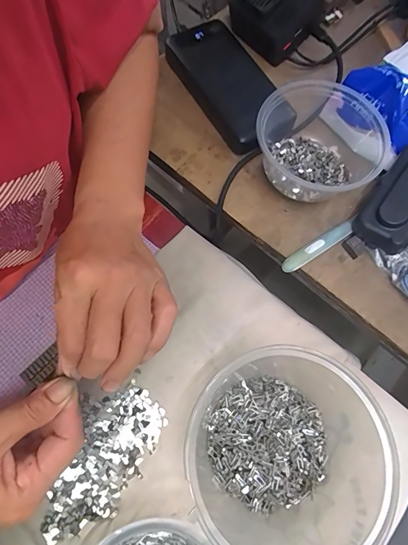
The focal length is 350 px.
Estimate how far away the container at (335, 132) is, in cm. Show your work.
Edges: (256, 139), (390, 139)
True span ≈ 12.5 cm
Span in pixels = 390 - 256 = 134 px
Distance from the camera = focal length × true span / span in pixels = 350 × 12.5 / 134 = 32.6 cm
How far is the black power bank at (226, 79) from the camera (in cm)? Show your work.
Edges: (175, 33), (257, 145)
True span ≈ 14.9 cm
Span in pixels = √((257 - 175)² + (145 - 33)²) = 139 px
Distance from the camera = focal length × true span / span in pixels = 350 × 14.9 / 139 = 37.5 cm
